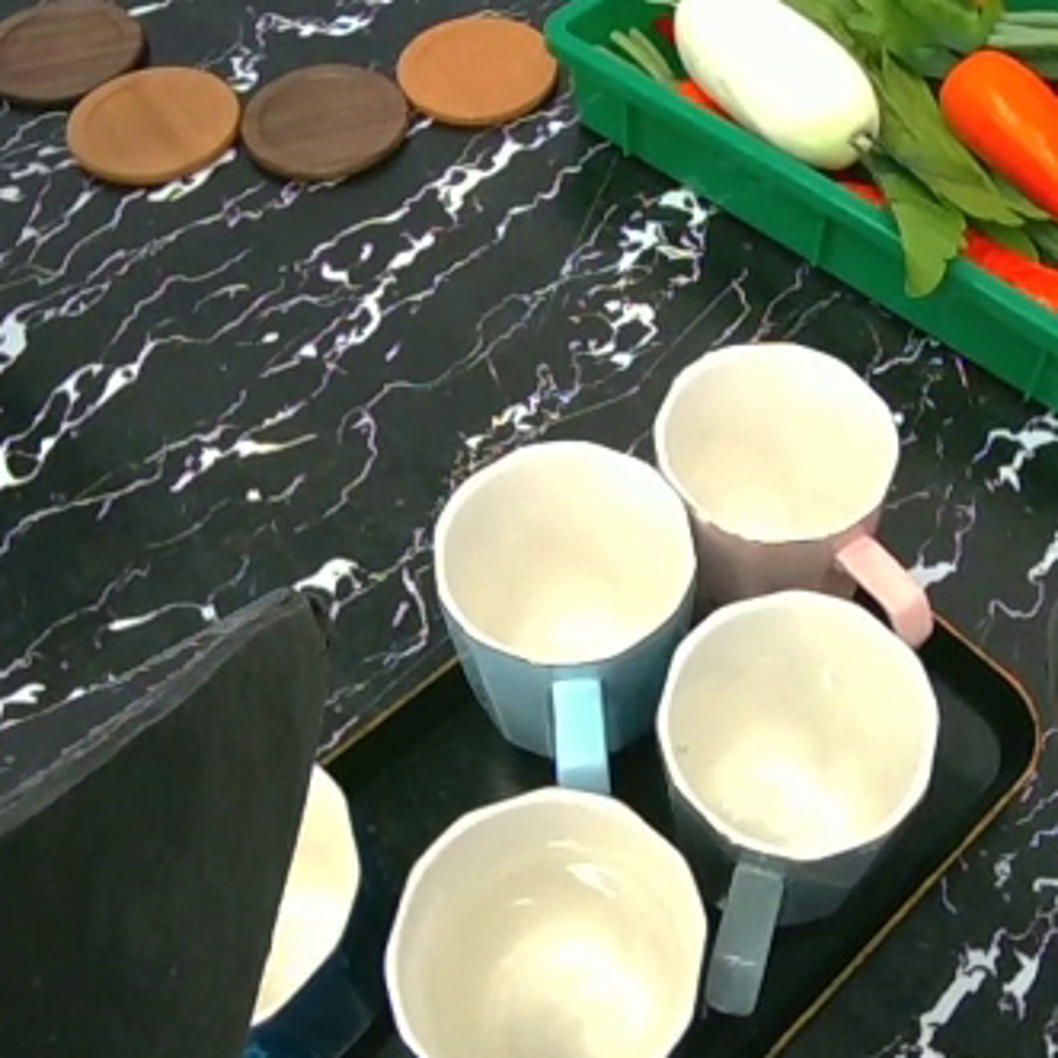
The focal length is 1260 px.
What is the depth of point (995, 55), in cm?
60.1
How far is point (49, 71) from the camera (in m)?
0.689
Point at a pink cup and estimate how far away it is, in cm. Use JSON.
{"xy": [775, 445], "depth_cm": 44.8}
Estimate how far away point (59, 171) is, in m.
0.654
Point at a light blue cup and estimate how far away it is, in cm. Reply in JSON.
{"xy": [560, 541], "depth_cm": 42.2}
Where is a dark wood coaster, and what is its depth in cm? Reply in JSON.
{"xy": [327, 119], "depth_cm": 67.7}
